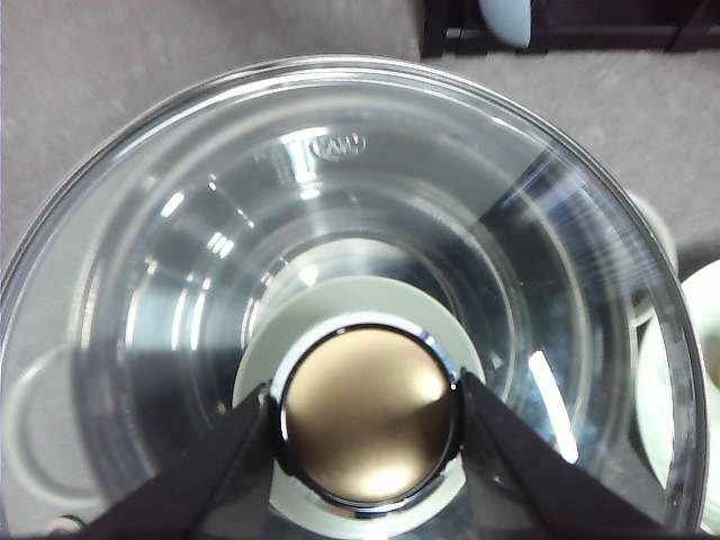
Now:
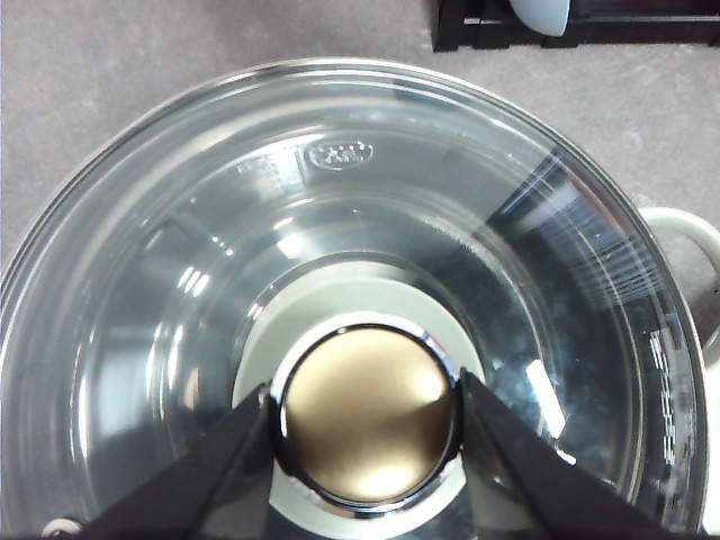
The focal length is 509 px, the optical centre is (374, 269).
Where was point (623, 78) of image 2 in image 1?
[588, 81]
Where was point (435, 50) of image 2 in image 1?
[422, 56]
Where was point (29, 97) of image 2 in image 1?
[64, 98]
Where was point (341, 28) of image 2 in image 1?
[339, 38]
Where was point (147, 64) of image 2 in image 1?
[169, 70]
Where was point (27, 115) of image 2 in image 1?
[62, 114]
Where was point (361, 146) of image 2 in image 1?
[355, 138]
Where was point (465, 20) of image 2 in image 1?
[447, 31]
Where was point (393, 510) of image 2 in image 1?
moved
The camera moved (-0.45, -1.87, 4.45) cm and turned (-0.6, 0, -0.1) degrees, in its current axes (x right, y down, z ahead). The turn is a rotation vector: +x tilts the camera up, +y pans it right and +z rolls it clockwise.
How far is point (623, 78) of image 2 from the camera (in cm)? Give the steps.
Same point in image 1: (588, 81)
Lens distortion: small
Without the rotation = (588, 81) rotated by (0.6, 0, 0.1) degrees = (589, 75)
Disparity in x = 589 - 623 = -34 px
Pixels from centre = 589 - 374 = 215 px
Depth = (focal length * move right - pixels from centre * move ahead) / disparity = (509 * (-0.45) - 215 * 4.45) / (-34) = (-229.05 - 956.75) / (-34) = -1185.8 / (-34) = 34.9 cm
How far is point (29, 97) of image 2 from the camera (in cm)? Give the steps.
Same point in image 1: (64, 98)
Lens distortion: small
Without the rotation = (64, 98) rotated by (0.6, 0, 0.1) degrees = (63, 92)
Disparity in x = 63 - 29 = 34 px
Pixels from centre = 63 - 374 = -311 px
Depth = (focal length * move right - pixels from centre * move ahead) / disparity = (509 * (-0.45) - (-311) * 4.45) / 34 = (-229.05 - (-1383.95)) / 34 = 1154.9 / 34 = 34.0 cm
